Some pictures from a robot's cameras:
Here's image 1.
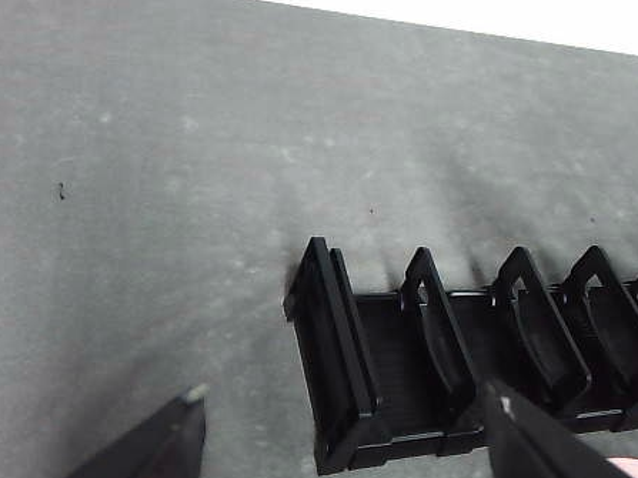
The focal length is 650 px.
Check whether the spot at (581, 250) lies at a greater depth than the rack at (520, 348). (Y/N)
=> Y
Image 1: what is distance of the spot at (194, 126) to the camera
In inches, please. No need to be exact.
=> approximately 22 inches
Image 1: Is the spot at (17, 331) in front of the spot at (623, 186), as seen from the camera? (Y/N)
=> Y
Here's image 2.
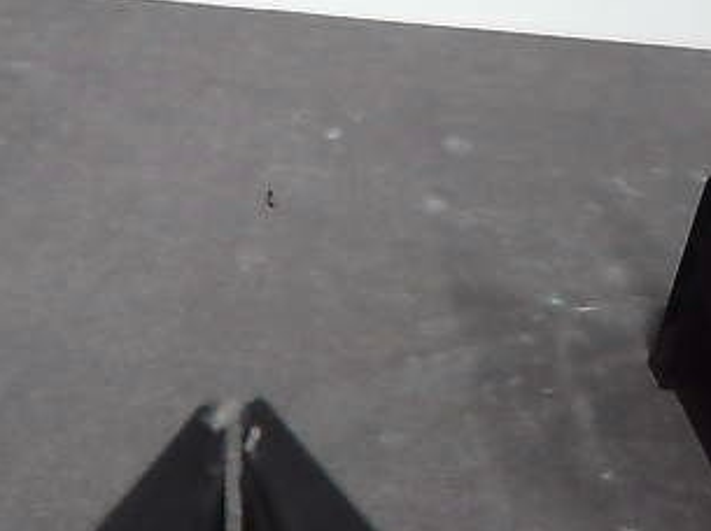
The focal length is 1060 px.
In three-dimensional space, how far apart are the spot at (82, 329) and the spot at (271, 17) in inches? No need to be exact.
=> approximately 16 inches
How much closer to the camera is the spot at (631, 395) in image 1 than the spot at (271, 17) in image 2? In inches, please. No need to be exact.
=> 11 inches
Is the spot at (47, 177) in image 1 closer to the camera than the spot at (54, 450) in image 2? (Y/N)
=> N
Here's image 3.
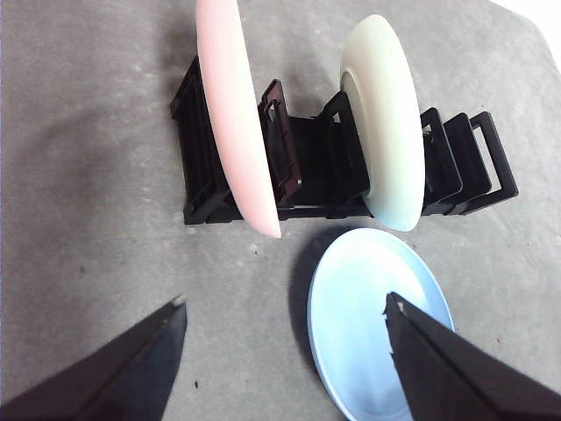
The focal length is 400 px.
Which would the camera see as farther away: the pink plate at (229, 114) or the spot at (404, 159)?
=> the spot at (404, 159)
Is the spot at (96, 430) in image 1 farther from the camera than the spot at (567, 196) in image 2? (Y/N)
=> N
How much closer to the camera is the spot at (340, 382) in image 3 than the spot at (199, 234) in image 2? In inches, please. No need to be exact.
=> 3 inches
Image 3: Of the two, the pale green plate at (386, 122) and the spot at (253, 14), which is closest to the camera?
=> the pale green plate at (386, 122)
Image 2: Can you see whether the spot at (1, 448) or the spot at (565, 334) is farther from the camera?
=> the spot at (565, 334)
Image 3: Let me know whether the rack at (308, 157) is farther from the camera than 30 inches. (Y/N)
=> N
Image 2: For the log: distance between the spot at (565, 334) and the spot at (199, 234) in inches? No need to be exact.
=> approximately 6 inches
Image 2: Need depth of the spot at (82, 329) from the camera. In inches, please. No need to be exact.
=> approximately 15 inches
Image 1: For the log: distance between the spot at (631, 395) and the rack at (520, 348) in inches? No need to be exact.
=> approximately 3 inches
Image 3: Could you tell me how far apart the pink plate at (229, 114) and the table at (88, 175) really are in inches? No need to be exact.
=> approximately 7 inches
